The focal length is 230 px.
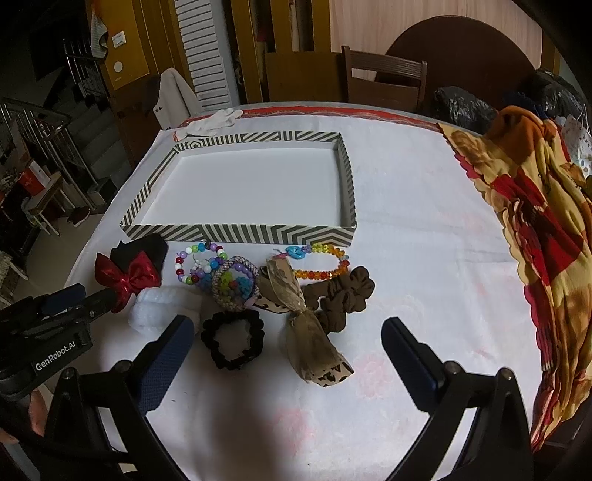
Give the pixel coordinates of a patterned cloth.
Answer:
(548, 229)

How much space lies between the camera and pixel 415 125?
1.514 ft

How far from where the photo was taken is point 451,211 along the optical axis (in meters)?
0.286

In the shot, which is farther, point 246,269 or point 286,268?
point 246,269

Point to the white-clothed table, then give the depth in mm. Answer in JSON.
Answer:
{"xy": [425, 229], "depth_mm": 270}

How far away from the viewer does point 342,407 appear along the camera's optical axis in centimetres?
16.6

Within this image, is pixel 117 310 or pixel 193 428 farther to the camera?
pixel 117 310

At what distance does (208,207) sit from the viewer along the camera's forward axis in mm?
317

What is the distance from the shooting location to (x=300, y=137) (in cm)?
36.8

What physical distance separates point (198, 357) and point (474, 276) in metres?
0.346

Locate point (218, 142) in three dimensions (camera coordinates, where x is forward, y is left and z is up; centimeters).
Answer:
(38.7, 13.1, 21.4)

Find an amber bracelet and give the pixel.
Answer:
(322,262)

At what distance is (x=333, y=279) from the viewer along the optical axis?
0.226m

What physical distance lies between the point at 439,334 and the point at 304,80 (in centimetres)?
105.0

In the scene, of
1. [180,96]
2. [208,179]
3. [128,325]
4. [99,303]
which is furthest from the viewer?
[180,96]

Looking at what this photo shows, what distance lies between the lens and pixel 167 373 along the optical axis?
0.246ft

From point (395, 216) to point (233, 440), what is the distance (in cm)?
32.8

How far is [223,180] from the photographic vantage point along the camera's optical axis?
13.77 inches

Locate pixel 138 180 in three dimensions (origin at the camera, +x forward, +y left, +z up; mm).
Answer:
(398, 319, 157)

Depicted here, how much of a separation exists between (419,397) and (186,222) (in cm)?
32.7
